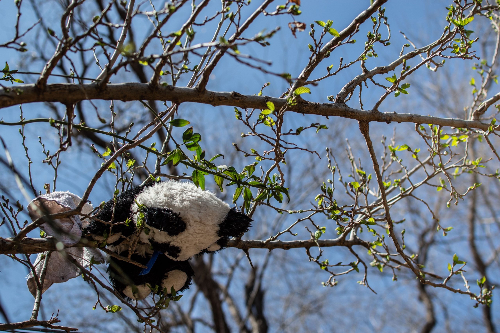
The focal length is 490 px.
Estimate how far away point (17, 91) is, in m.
0.585
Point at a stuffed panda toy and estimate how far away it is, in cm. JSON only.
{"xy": [162, 233], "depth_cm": 69.9}
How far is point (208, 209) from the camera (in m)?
0.723
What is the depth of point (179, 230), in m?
0.697
